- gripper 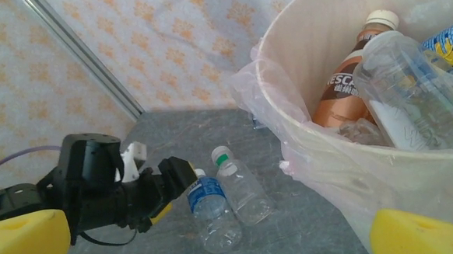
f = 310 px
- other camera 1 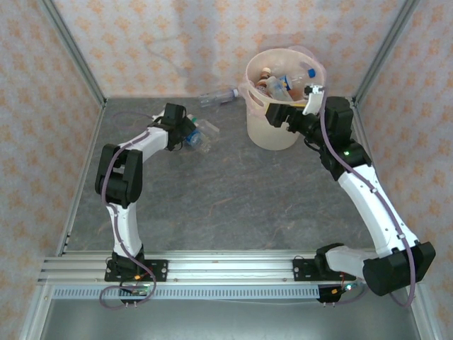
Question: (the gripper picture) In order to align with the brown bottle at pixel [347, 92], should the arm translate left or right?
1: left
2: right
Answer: 2

